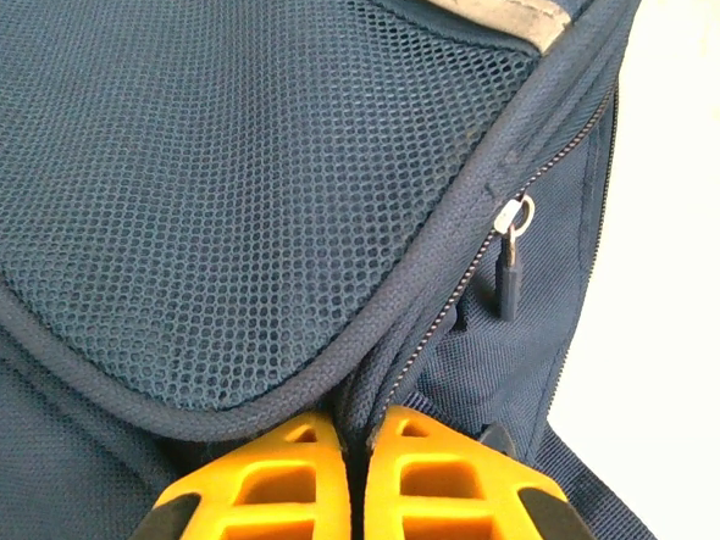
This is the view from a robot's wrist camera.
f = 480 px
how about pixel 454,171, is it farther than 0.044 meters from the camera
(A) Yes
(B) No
A
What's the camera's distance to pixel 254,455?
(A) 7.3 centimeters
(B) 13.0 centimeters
A
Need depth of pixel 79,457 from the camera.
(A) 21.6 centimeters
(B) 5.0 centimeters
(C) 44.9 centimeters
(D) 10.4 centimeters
D
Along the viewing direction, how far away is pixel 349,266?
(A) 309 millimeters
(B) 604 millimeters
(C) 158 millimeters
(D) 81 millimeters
D
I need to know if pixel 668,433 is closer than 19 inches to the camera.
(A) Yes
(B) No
A
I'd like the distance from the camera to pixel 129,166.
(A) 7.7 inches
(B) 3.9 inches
B
